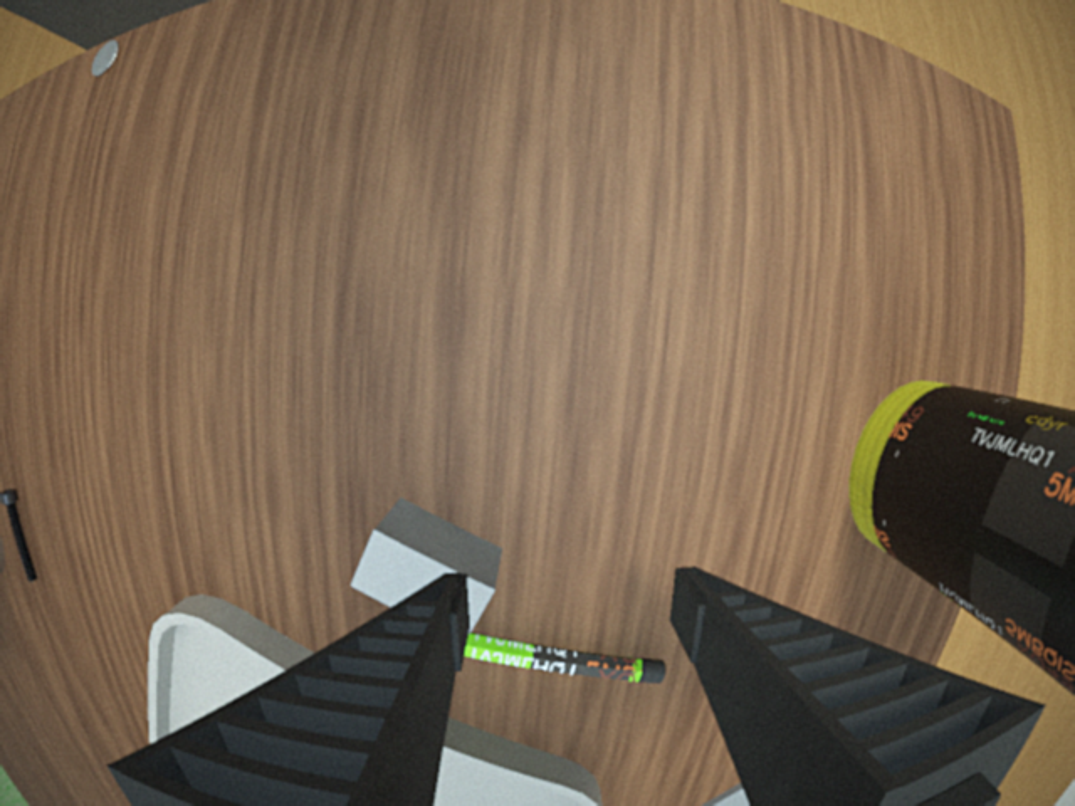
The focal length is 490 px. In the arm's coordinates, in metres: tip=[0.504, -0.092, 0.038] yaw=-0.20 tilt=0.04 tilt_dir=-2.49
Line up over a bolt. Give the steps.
Bolt: at (17, 526)
Going straight down, the gripper lands at: (565, 531)
Offset right in the image ≈ -0.297 m
Offset up in the image ≈ -0.028 m
Image right, in the arm's axes = (cos(yaw), sin(yaw)) = (cos(-0.20), sin(-0.20)) = (0.980, -0.199)
Image up, in the arm's axes = (-sin(yaw), cos(yaw)) = (0.199, 0.980)
Move = offset right × image right + offset up × image up = -0.297 × (0.980, -0.199) + (-0.028) × (0.199, 0.980) = (-0.297, 0.032) m
Goal = tip + move = (0.504, -0.092) + (-0.297, 0.032) = (0.207, -0.060) m
Distance to move = √((-0.297)² + 0.032²) = 0.299 m
Lined up before the move (within 0.02 m)? 0.299 ≥ 0.02, so no
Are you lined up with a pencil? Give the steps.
Pencil: at (565, 660)
Going straight down, the gripper lands at: (565, 531)
Offset right in the image ≈ 0.001 m
Offset up in the image ≈ -0.048 m
Image right, in the arm's axes = (cos(yaw), sin(yaw)) = (cos(-0.20), sin(-0.20)) = (0.980, -0.199)
Image up, in the arm's axes = (-sin(yaw), cos(yaw)) = (0.199, 0.980)
Move = offset right × image right + offset up × image up = 0.001 × (0.980, -0.199) + (-0.048) × (0.199, 0.980) = (-0.009, -0.047) m
Goal = tip + move = (0.504, -0.092) + (-0.009, -0.047) = (0.495, -0.139) m
Distance to move = √((-0.009)² + (-0.047)²) = 0.048 m
Lined up (within 0.02 m)? 0.048 ≥ 0.02, so no
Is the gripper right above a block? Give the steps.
Block: at (424, 556)
Going straight down, the gripper lands at: (565, 531)
Offset right in the image ≈ -0.040 m
Offset up in the image ≈ 0.003 m
Image right, in the arm's axes = (cos(yaw), sin(yaw)) = (cos(-0.20), sin(-0.20)) = (0.980, -0.199)
Image up, in the arm's axes = (-sin(yaw), cos(yaw)) = (0.199, 0.980)
Move = offset right × image right + offset up × image up = -0.040 × (0.980, -0.199) + 0.003 × (0.199, 0.980) = (-0.039, 0.011) m
Goal = tip + move = (0.504, -0.092) + (-0.039, 0.011) = (0.465, -0.081) m
Distance to move = √((-0.039)² + 0.011²) = 0.041 m
Lined up (within 0.02 m)? 0.041 ≥ 0.02, so no
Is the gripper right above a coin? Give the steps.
Coin: at (106, 57)
Going straight down, the gripper lands at: (565, 531)
Offset right in the image ≈ -0.212 m
Offset up in the image ≈ 0.205 m
Image right, in the arm's axes = (cos(yaw), sin(yaw)) = (cos(-0.20), sin(-0.20)) = (0.980, -0.199)
Image up, in the arm's axes = (-sin(yaw), cos(yaw)) = (0.199, 0.980)
Move = offset right × image right + offset up × image up = -0.212 × (0.980, -0.199) + 0.205 × (0.199, 0.980) = (-0.167, 0.243) m
Goal = tip + move = (0.504, -0.092) + (-0.167, 0.243) = (0.337, 0.151) m
Distance to move = √((-0.167)² + 0.243²) = 0.295 m
Lined up (within 0.02 m)? 0.295 ≥ 0.02, so no
